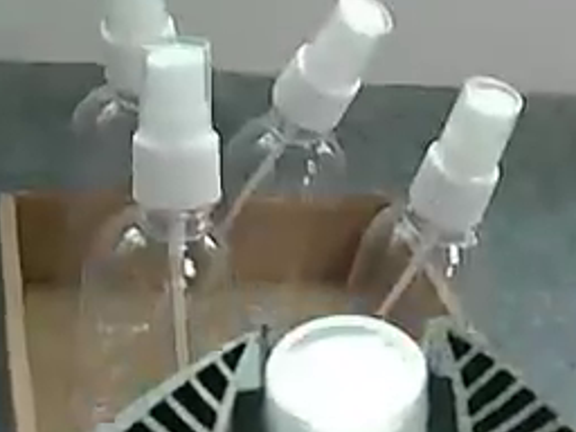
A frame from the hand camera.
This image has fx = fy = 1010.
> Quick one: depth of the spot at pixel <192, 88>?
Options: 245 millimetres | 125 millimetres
245 millimetres
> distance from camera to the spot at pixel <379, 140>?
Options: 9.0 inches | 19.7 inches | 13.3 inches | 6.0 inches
19.7 inches
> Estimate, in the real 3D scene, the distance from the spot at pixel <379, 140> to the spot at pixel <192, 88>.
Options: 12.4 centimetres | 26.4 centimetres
26.4 centimetres
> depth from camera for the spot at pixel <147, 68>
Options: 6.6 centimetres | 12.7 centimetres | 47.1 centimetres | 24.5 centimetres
24.5 centimetres
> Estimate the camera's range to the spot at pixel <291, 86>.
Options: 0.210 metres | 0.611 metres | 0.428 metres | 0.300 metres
0.300 metres
